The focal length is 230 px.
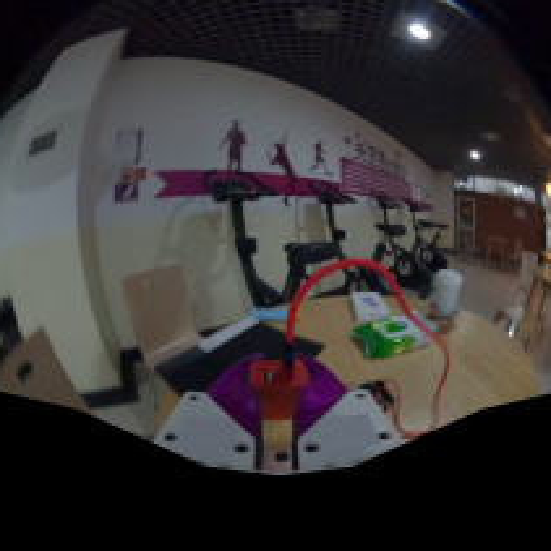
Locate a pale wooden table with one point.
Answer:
(471, 364)

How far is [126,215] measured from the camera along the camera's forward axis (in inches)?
54.40

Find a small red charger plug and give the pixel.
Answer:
(275, 377)

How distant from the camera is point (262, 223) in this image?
6.925 ft

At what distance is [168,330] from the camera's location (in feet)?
3.77

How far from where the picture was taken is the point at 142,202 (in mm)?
1435

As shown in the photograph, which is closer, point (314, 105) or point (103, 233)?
point (103, 233)

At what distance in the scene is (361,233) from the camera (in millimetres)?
3070

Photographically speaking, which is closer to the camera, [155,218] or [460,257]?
[155,218]

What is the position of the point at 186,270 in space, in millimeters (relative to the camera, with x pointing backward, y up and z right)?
(-1776, 40, -727)

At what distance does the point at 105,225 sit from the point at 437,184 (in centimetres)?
792.3

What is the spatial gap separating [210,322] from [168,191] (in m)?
1.18

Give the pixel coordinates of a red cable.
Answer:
(445, 369)

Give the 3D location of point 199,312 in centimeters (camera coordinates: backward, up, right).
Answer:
(-191.5, -32.3, -66.4)

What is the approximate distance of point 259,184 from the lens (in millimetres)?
1653

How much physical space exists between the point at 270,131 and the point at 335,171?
1.01 metres

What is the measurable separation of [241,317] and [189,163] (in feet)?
4.83

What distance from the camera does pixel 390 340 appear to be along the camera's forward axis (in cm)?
45.3

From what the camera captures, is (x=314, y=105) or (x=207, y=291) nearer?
(x=207, y=291)

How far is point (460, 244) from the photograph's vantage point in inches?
206.32
